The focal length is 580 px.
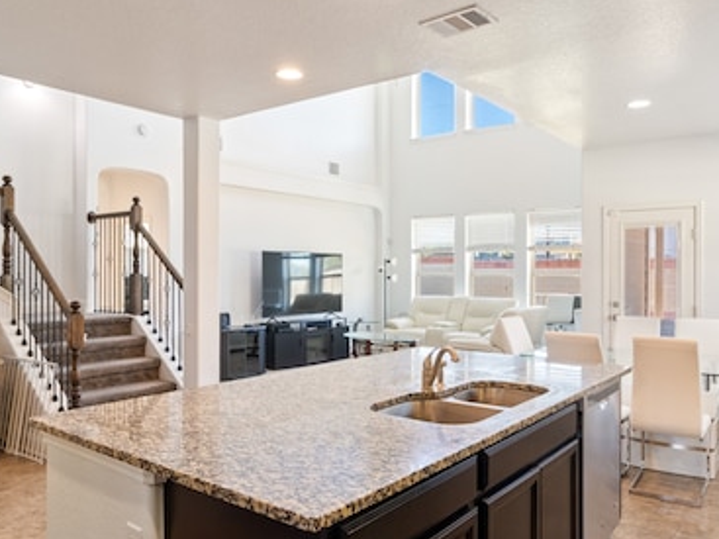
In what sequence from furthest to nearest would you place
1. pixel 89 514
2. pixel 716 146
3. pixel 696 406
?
pixel 716 146 → pixel 696 406 → pixel 89 514

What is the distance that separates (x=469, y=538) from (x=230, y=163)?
277 inches

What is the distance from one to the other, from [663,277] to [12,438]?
604 centimetres

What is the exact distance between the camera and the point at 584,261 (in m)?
6.20

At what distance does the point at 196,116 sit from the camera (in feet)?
15.2

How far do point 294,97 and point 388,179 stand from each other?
22.5ft

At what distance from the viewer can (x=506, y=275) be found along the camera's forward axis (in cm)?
963

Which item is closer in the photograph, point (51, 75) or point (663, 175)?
point (51, 75)

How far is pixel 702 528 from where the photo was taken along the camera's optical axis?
10.2ft

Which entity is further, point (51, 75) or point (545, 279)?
point (545, 279)

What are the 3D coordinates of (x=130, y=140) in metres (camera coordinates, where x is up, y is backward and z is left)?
(1.47, -6.85, 2.60)

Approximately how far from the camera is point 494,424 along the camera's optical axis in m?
1.96

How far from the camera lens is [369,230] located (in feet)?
35.3

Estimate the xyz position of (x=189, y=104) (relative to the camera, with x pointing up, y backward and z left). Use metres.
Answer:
(1.19, -4.34, 1.22)

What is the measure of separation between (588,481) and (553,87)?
270cm

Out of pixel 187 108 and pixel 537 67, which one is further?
pixel 187 108

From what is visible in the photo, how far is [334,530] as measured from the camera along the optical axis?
4.24 feet

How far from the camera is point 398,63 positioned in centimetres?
348

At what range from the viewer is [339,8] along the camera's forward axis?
276 centimetres

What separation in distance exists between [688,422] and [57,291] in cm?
466

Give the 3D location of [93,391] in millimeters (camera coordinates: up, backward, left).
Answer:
(-1052, -5108, 2276)

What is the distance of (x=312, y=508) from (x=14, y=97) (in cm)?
636

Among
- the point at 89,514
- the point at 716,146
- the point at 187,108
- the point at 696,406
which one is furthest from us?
the point at 716,146
